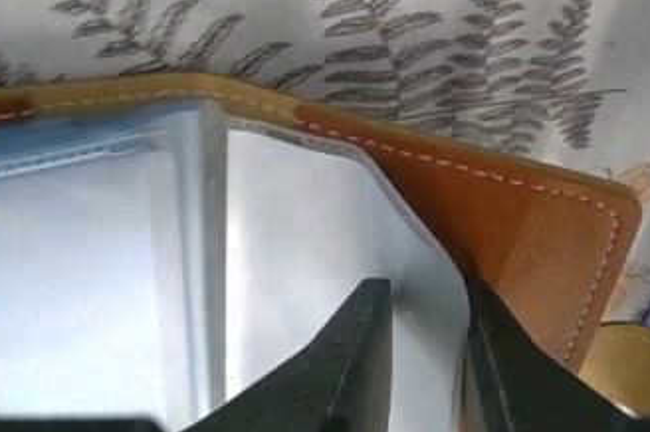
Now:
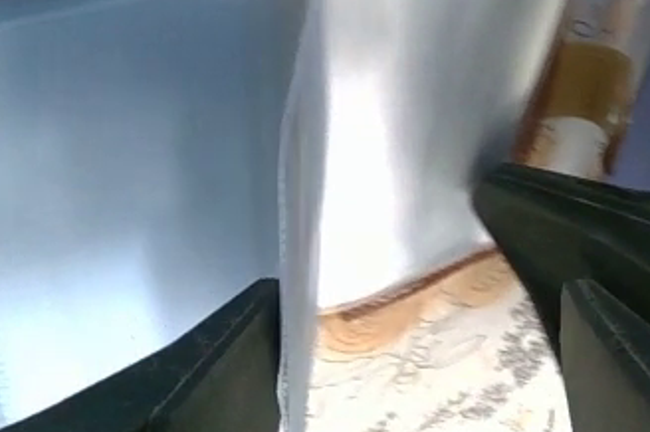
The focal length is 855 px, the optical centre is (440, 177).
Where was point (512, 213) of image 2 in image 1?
moved
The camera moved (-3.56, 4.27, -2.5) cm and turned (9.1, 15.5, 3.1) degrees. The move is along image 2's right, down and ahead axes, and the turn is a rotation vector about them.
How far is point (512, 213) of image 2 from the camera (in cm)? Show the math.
In image 1: it moved, so can't triangulate
Estimated depth ≈ 20.7 cm
